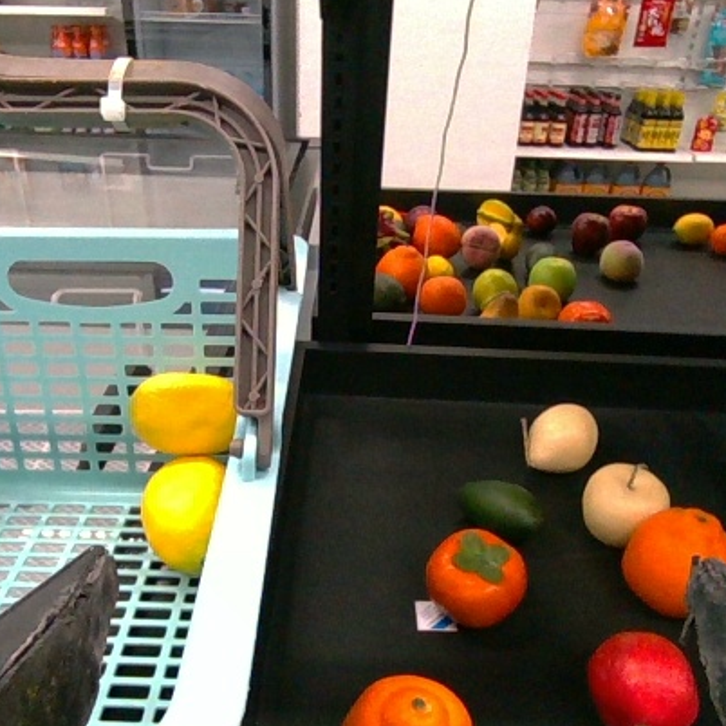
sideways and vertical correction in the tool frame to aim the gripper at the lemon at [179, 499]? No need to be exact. Move 10 centimeters left and 18 centimeters down.
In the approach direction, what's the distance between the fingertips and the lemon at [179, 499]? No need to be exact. It's 27 centimeters.
